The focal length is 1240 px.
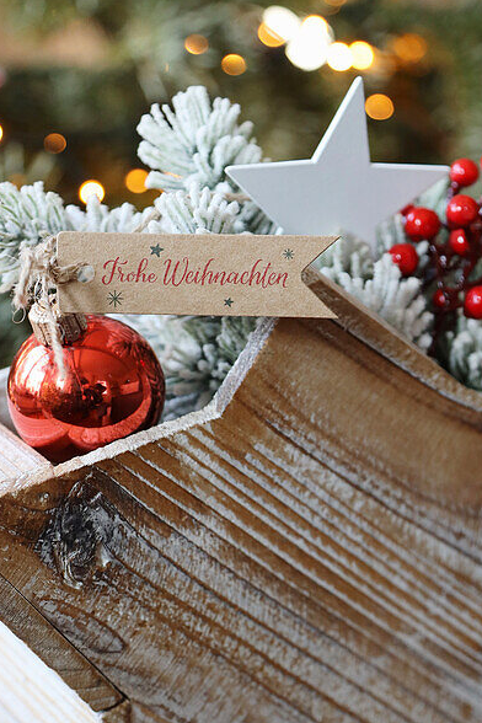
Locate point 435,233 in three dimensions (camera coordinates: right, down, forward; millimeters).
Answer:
(85, -56, 546)

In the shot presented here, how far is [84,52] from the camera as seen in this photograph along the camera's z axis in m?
2.36

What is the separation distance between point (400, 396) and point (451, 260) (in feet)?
0.26

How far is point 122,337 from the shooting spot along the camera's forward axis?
48cm

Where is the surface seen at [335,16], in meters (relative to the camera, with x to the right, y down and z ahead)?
(0.07, -0.24, 0.89)

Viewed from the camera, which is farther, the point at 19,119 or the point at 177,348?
the point at 19,119

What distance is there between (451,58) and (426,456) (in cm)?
47

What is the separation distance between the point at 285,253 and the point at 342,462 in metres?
0.09

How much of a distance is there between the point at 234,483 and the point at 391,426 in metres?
0.08

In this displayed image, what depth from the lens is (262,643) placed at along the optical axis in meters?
0.50

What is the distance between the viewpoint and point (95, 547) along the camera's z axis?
46cm

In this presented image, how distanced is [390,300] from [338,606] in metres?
0.13

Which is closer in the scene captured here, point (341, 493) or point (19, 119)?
point (341, 493)

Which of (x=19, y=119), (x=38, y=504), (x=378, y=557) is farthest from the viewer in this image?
(x=19, y=119)

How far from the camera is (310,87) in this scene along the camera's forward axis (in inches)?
35.7

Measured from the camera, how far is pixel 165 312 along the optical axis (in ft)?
1.53

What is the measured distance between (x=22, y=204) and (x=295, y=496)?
0.51 ft

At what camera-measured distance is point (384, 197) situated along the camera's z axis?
0.54m

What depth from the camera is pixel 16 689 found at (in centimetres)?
54

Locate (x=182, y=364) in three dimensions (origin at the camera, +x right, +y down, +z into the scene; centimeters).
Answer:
(-3, 0, 54)

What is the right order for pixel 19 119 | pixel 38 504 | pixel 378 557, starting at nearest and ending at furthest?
pixel 38 504 → pixel 378 557 → pixel 19 119

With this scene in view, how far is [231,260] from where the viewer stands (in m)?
0.47

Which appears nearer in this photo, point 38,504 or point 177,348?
point 38,504
